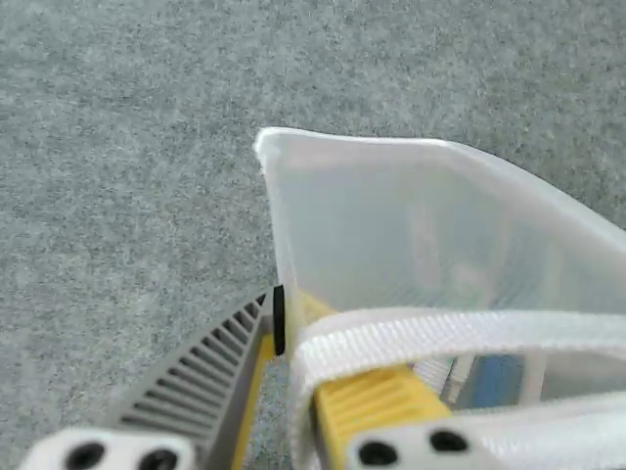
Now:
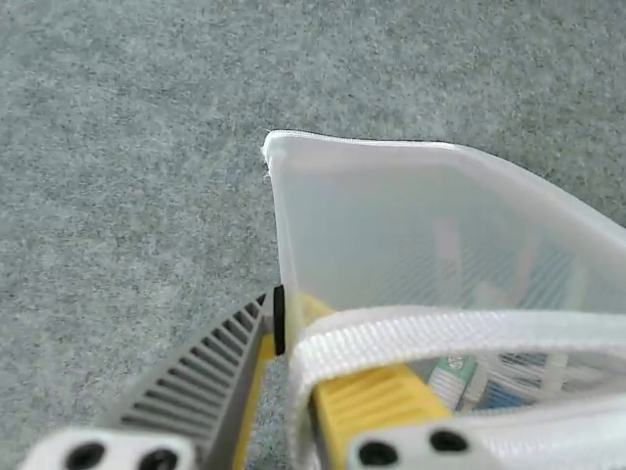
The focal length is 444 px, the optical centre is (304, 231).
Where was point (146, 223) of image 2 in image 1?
[118, 233]
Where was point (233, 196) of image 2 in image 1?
[204, 198]
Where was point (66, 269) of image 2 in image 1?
[41, 286]
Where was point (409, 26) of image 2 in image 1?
[367, 13]
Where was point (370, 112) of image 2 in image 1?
[335, 102]
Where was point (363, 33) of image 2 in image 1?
[321, 24]
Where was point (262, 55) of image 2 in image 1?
[222, 54]
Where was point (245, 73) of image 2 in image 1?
[206, 74]
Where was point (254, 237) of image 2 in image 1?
[228, 237]
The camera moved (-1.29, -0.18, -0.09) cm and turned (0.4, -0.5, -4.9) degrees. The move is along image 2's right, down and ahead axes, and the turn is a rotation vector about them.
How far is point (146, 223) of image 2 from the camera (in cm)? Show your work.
Match in image 1: (118, 233)
Lens distortion: small
Corrected for the turn = (118, 233) rotated by (-0.4, 0.5, 4.9) degrees = (123, 220)
Parallax in x = 123 − 146 = -23 px
Pixels from centre = 123 − 304 = -181 px
Depth = (focal length × move right − pixels from centre × move ahead) ÷ parallax = (444 × (-1.29) − (-181) × (-0.09)) ÷ (-23) = (-572.76 − 16.29) ÷ (-23) = -589.05 ÷ (-23) = 25.6 cm
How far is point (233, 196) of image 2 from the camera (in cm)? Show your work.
Match in image 1: (204, 198)
Lens distortion: small
Corrected for the turn = (204, 198) rotated by (-0.4, 0.5, 4.9) degrees = (211, 193)
Parallax in x = 211 − 233 = -22 px
Pixels from centre = 211 − 304 = -93 px
Depth = (focal length × move right − pixels from centre × move ahead) ÷ parallax = (444 × (-1.29) − (-93) × (-0.09)) ÷ (-22) = (-572.76 − 8.37) ÷ (-22) = -581.13 ÷ (-22) = 26.4 cm
